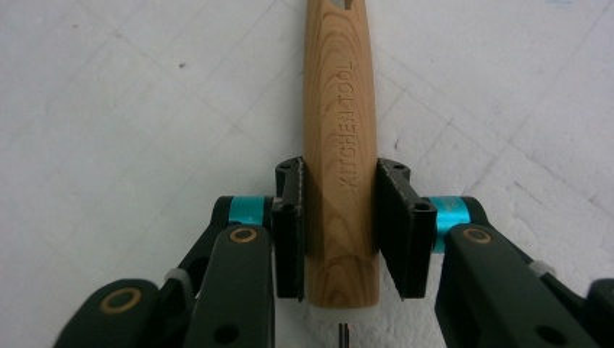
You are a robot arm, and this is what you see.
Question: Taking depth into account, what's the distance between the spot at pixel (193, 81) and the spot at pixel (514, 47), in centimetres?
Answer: Approximately 11.7 cm.

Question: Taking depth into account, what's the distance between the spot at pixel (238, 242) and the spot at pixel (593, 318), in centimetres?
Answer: Approximately 6.5 cm.

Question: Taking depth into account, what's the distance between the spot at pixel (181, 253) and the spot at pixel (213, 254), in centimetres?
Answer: Approximately 4.9 cm.

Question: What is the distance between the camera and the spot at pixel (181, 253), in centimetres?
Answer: Roughly 10.5 cm.

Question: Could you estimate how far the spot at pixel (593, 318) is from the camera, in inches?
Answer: The spot at pixel (593, 318) sits about 2.1 in away.

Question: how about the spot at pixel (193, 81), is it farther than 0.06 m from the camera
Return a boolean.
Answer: true

